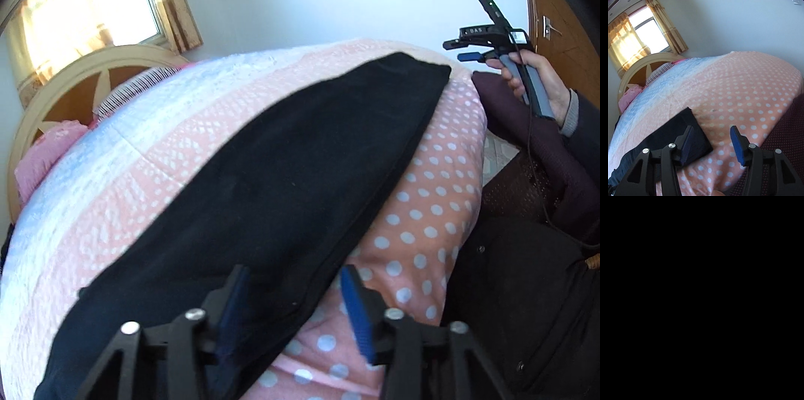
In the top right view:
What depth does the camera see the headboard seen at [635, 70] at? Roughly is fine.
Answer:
56 in
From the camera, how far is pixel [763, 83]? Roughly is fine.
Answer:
8 in
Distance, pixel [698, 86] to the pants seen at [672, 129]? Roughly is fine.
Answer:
7 in
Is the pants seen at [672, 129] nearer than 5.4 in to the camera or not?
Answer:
no
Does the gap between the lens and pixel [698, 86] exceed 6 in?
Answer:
yes
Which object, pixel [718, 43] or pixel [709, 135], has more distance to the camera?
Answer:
pixel [718, 43]
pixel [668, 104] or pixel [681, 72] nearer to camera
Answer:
pixel [668, 104]
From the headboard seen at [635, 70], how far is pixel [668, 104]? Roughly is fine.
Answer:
69 in
